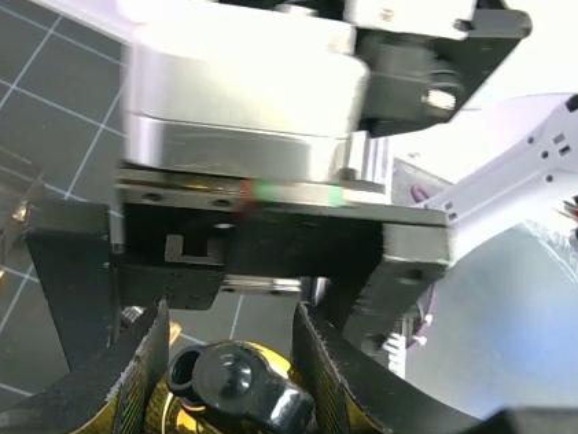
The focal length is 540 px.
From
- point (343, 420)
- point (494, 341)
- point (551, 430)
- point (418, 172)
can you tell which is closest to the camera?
point (551, 430)

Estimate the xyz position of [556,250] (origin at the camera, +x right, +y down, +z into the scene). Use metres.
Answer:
(0.423, 0.054, 0.888)

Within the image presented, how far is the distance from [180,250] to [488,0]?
16.5 cm

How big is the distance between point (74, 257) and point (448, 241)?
4.16 inches

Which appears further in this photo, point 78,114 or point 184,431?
point 78,114

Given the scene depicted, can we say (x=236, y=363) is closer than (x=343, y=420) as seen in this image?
No

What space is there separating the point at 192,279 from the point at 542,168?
321 millimetres

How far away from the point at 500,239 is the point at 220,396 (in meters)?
0.814

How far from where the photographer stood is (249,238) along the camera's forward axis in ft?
0.551

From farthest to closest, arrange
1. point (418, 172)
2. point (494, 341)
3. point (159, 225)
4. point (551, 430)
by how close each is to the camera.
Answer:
point (418, 172)
point (494, 341)
point (159, 225)
point (551, 430)

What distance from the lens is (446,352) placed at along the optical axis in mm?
693

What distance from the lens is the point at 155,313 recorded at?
4.96 inches

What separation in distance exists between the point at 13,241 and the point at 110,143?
0.174m

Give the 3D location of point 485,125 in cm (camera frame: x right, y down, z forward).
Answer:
(29.1, -13.5, 83.8)

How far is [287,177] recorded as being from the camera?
156 mm

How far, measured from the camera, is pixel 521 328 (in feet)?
2.526

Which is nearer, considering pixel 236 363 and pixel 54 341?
pixel 236 363

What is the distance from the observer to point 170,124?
5.62 inches

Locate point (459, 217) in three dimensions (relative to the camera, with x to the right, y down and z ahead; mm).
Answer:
(146, 1, 481)

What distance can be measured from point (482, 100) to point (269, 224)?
0.470ft

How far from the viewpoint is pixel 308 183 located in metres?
0.158

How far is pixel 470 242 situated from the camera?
49.5 cm

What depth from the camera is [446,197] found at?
0.493 metres
